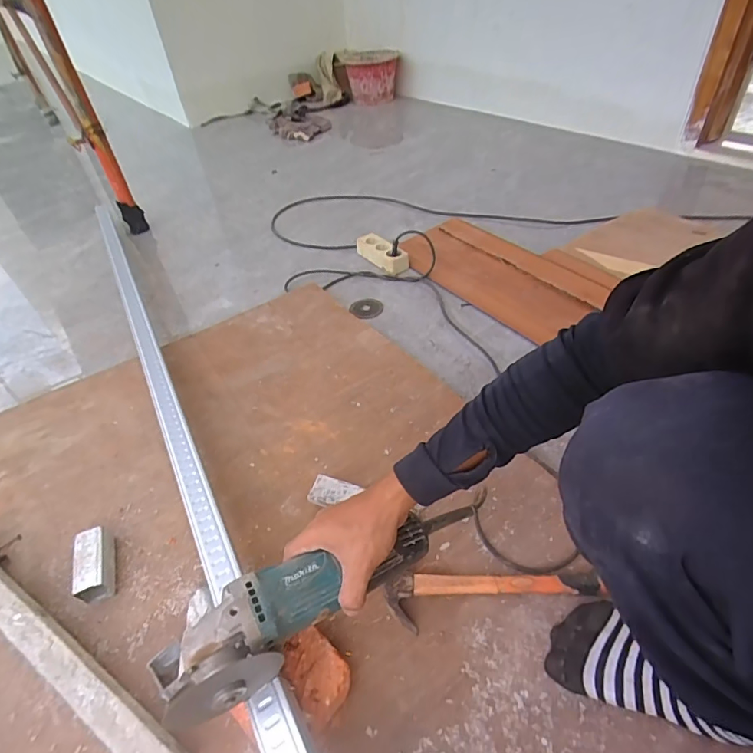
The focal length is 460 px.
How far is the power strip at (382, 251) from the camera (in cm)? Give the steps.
Endpoints: (357, 238), (407, 270)
True size ≈ 15.1 cm
Size in pixels = √((407 − 357)² + (270 − 238)²) = 59 px
Depth = focal length × true size / size in pixels = 460 × 15.1 / 59 = 117.7 cm
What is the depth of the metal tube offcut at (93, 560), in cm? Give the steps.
Endpoints: (94, 527), (94, 601)
True size ≈ 9.8 cm
Size in pixels = 601 − 527 = 74 px
Depth = focal length × true size / size in pixels = 460 × 9.8 / 74 = 60.9 cm
